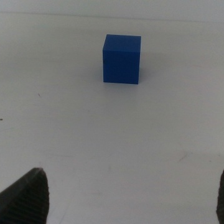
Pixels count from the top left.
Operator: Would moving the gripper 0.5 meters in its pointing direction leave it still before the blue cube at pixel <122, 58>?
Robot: no
